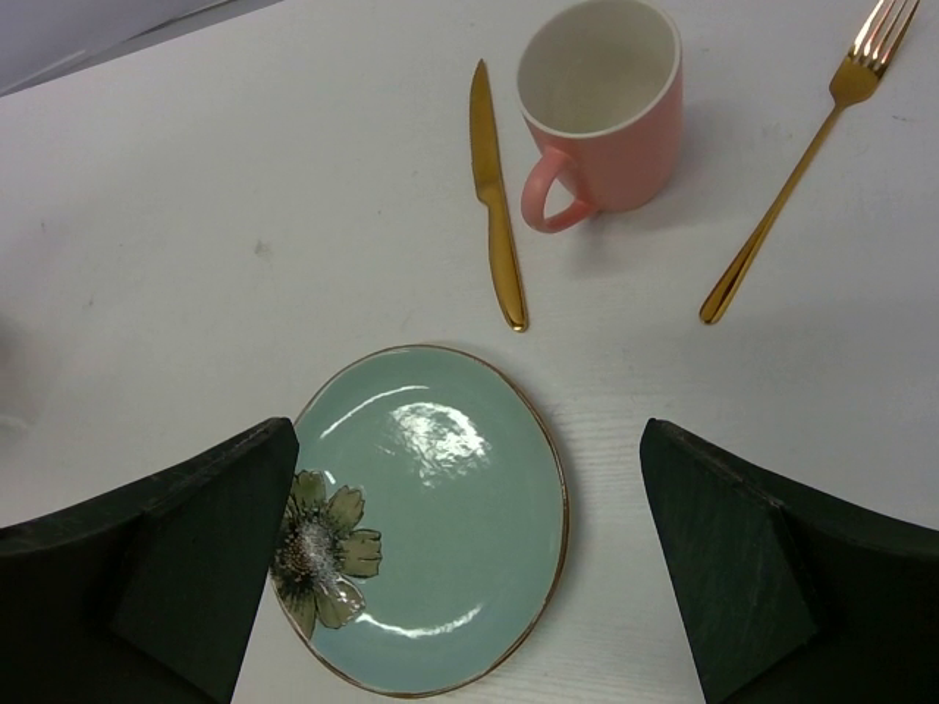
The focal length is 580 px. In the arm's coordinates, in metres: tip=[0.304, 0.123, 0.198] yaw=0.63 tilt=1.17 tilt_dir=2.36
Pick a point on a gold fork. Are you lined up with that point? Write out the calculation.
Gold fork: pixel (861, 69)
Spot straight below the gripper: (594, 479)
Gap right in the picture ≈ 0.169 m
Gap up in the picture ≈ 0.225 m
Picture right, in the arm's axes = (cos(yaw), sin(yaw)) = (cos(0.63), sin(0.63)) = (0.808, 0.589)
Picture up, in the arm's axes = (-sin(yaw), cos(yaw)) = (-0.589, 0.808)
Move = gap right × picture right + gap up × picture up = 0.169 × (0.808, 0.589) + 0.225 × (-0.589, 0.808) = (0.004, 0.281) m
Goal = tip + move = (0.304, 0.123) + (0.004, 0.281) = (0.308, 0.404) m
Length of the move = √(0.004² + 0.281²) = 0.281 m
Lined up (within 0.02 m)? 0.281 ≥ 0.02, so no
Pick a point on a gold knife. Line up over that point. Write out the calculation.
Gold knife: pixel (484, 138)
Spot straight below the gripper: (594, 479)
Gap right in the picture ≈ -0.060 m
Gap up in the picture ≈ 0.238 m
Picture right, in the arm's axes = (cos(yaw), sin(yaw)) = (cos(0.63), sin(0.63)) = (0.808, 0.589)
Picture up, in the arm's axes = (-sin(yaw), cos(yaw)) = (-0.589, 0.808)
Move = gap right × picture right + gap up × picture up = -0.060 × (0.808, 0.589) + 0.238 × (-0.589, 0.808) = (-0.189, 0.157) m
Goal = tip + move = (0.304, 0.123) + (-0.189, 0.157) = (0.115, 0.280) m
Length of the move = √((-0.189)² + 0.157²) = 0.246 m
Lined up before moving (within 0.02 m)? 0.246 ≥ 0.02, so no
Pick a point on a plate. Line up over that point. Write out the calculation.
Plate: pixel (418, 563)
Spot straight below the gripper: (594, 479)
Gap right in the picture ≈ -0.107 m
Gap up in the picture ≈ -0.046 m
Picture right, in the arm's axes = (cos(yaw), sin(yaw)) = (cos(0.63), sin(0.63)) = (0.808, 0.589)
Picture up, in the arm's axes = (-sin(yaw), cos(yaw)) = (-0.589, 0.808)
Move = gap right × picture right + gap up × picture up = -0.107 × (0.808, 0.589) + (-0.046) × (-0.589, 0.808) = (-0.059, -0.100) m
Goal = tip + move = (0.304, 0.123) + (-0.059, -0.100) = (0.245, 0.023) m
Length of the move = √((-0.059)² + (-0.100)²) = 0.116 m
Lined up before moving (within 0.02 m)? 0.116 ≥ 0.02, so no
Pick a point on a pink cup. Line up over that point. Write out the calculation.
Pink cup: pixel (602, 66)
Spot straight below the gripper: (594, 479)
Gap right in the picture ≈ 0.030 m
Gap up in the picture ≈ 0.213 m
Picture right, in the arm's axes = (cos(yaw), sin(yaw)) = (cos(0.63), sin(0.63)) = (0.808, 0.589)
Picture up, in the arm's axes = (-sin(yaw), cos(yaw)) = (-0.589, 0.808)
Move = gap right × picture right + gap up × picture up = 0.030 × (0.808, 0.589) + 0.213 × (-0.589, 0.808) = (-0.101, 0.190) m
Goal = tip + move = (0.304, 0.123) + (-0.101, 0.190) = (0.203, 0.313) m
Length of the move = √((-0.101)² + 0.190²) = 0.215 m
Lined up before moving (within 0.02 m)? 0.215 ≥ 0.02, so no
